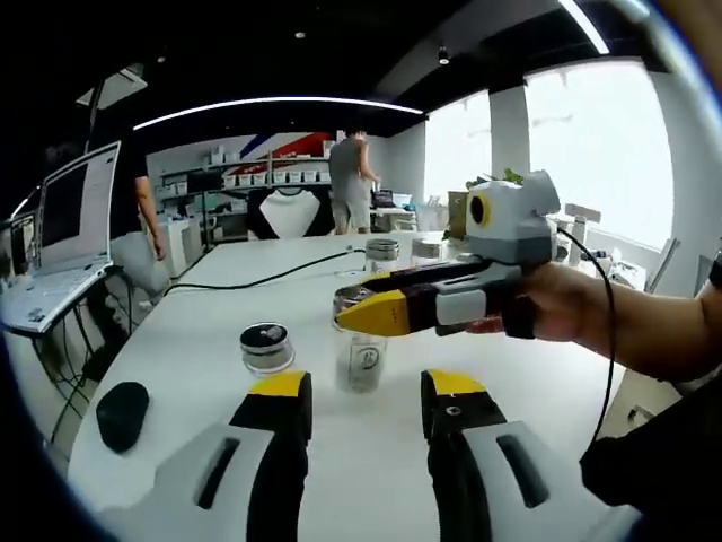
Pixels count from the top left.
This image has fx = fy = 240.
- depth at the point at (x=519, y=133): 205 cm.
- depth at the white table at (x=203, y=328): 32 cm.
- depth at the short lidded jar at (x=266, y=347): 16 cm.
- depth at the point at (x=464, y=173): 321 cm.
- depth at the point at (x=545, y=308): 15 cm.
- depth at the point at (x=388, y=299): 14 cm.
